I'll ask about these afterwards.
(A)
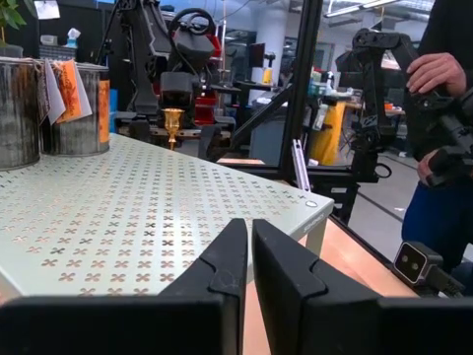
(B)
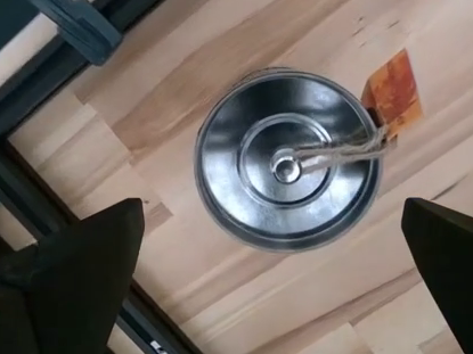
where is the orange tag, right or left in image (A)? left
